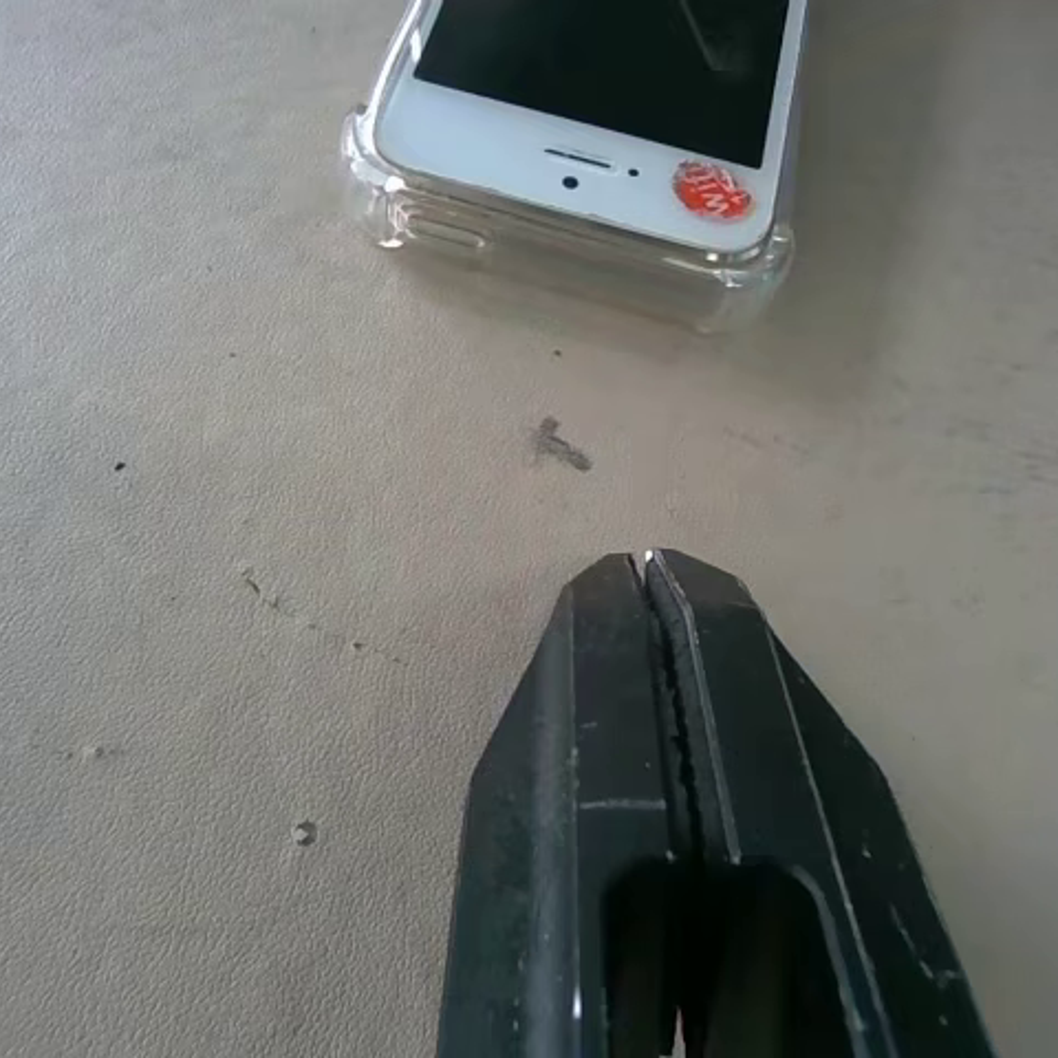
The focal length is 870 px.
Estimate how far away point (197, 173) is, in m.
0.125
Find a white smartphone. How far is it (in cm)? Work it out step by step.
Location: (594, 100)
Edge pixels: (342, 139), (793, 168)
Size in the image = √((793 - 342)² + (168 - 139)²) = 452 px
Real size ≈ 6.7 cm
Distance = focal length · real size / size in the image = 870 · 6.7 / 452 = 12.9 cm
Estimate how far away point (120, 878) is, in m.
0.088
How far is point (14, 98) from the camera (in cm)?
12.6
